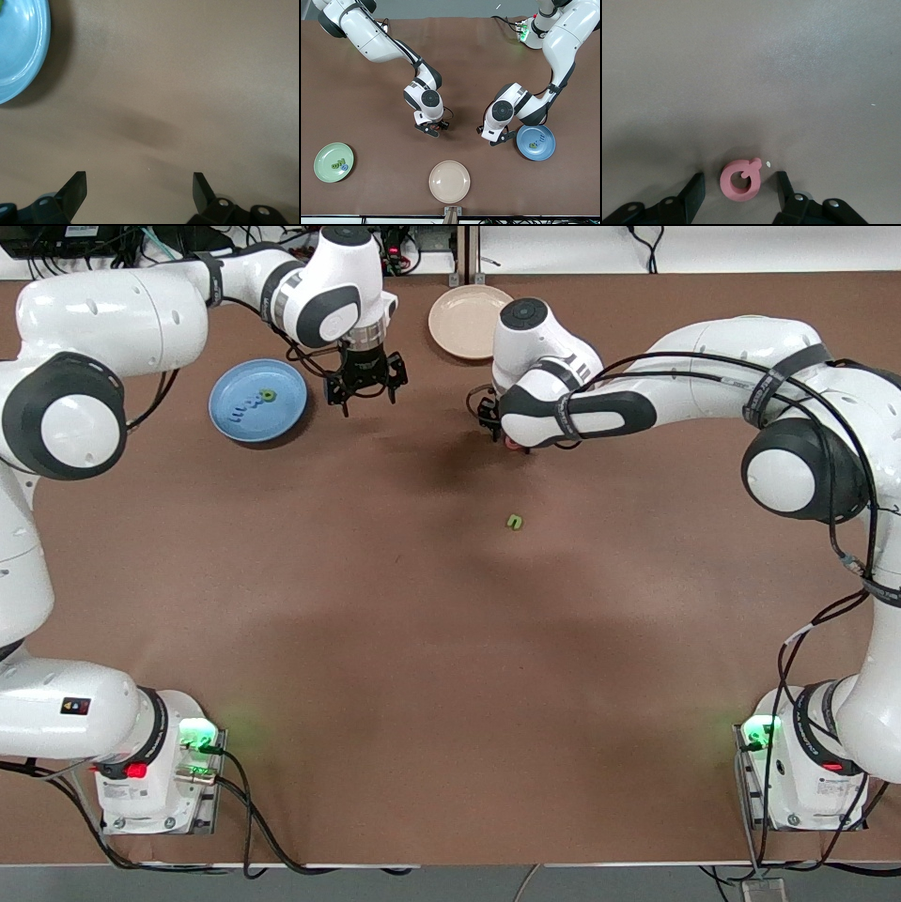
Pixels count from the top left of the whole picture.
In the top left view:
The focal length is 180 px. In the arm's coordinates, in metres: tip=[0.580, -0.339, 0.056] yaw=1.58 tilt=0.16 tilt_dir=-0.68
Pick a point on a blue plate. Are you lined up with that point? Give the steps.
Blue plate: pixel (24, 52)
Spot straight below the gripper: (147, 153)
Error right in the image ≈ -0.135 m
Error up in the image ≈ 0.124 m
Image right, in the arm's axes = (cos(yaw), sin(yaw)) = (cos(1.58), sin(1.58)) = (-0.009, 1.000)
Image up, in the arm's axes = (-sin(yaw), cos(yaw)) = (-1.000, -0.009)
Move = error right × image right + error up × image up = -0.135 × (-0.009, 1.000) + 0.124 × (-1.000, -0.009) = (-0.123, -0.136) m
Target = tip + move = (0.580, -0.339) + (-0.123, -0.136) = (0.457, -0.475) m
Length of the move = √((-0.123)² + (-0.136)²) = 0.183 m
Lined up (within 0.02 m)? 0.183 ≥ 0.02, so no
